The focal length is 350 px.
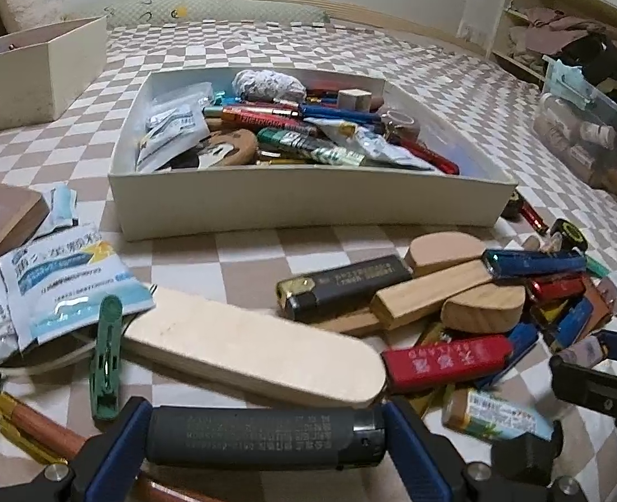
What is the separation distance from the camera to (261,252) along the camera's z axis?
20.8cm

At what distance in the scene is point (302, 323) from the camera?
0.161 meters

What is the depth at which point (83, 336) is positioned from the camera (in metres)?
0.123

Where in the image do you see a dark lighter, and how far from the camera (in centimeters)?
(262,438), 9.4 centimeters

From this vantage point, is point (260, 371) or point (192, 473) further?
point (260, 371)

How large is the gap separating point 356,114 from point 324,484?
12.08 inches

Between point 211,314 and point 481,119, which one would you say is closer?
point 211,314

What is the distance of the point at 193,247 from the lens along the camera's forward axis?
0.201 metres

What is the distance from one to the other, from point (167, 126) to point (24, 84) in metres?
0.267

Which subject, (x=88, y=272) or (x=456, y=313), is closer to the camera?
(x=88, y=272)

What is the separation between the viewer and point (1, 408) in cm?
8.7

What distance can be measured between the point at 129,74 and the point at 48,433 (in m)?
0.585

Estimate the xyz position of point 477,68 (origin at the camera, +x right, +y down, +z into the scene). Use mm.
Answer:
(662, -729, 1085)

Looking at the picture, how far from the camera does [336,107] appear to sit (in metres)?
0.369

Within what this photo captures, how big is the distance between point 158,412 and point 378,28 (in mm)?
1524

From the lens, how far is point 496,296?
0.184 m

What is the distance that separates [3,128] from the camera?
315 mm

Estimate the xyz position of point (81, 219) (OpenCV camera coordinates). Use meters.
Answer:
(-0.156, -0.029, 0.203)
